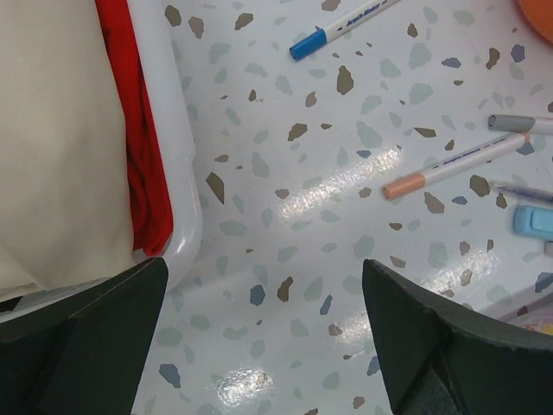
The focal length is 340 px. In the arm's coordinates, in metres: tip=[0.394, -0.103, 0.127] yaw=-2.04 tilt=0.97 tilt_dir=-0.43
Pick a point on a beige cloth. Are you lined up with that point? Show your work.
Beige cloth: at (66, 226)
Going straight down, the gripper lands at: (275, 260)
Offset right in the image ≈ -0.089 m
Offset up in the image ≈ 0.016 m
Image right, in the arm's axes = (cos(yaw), sin(yaw)) = (cos(-2.04), sin(-2.04)) = (-0.452, -0.892)
Image up, in the arm's axes = (-sin(yaw), cos(yaw)) = (0.892, -0.452)
Move = offset right × image right + offset up × image up = -0.089 × (-0.452, -0.892) + 0.016 × (0.892, -0.452) = (0.054, 0.072) m
New position = tip + move = (0.394, -0.103) + (0.054, 0.072) = (0.448, -0.031) m
Length of the move = √(0.054² + 0.072²) = 0.090 m
Lined up (within 0.02 m)? 0.090 ≥ 0.02, so no
